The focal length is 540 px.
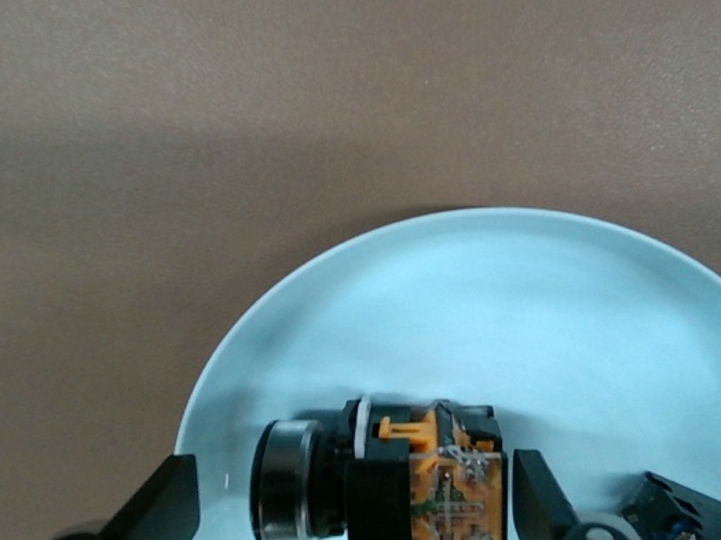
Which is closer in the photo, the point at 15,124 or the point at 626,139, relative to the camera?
the point at 626,139

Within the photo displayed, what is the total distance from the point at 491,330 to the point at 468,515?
50mm

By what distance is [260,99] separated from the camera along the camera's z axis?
150mm

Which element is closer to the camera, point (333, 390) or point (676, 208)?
point (676, 208)

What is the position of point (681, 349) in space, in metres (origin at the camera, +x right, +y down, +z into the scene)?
(0.091, 0.023, 0.145)

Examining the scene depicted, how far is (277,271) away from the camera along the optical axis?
0.161 metres

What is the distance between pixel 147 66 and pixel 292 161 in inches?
1.91

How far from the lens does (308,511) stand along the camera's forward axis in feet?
0.459

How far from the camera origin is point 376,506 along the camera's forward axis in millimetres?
136

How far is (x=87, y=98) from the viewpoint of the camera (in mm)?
157

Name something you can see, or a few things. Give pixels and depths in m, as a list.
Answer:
- switch [381,484]: 0.135 m

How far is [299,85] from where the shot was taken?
0.486 feet

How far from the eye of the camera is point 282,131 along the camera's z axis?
0.151 meters

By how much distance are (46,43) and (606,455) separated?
0.203 m

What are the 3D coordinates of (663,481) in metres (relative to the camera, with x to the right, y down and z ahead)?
(0.090, 0.063, 0.153)

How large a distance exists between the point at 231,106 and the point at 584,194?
0.333ft

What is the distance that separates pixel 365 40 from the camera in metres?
0.143
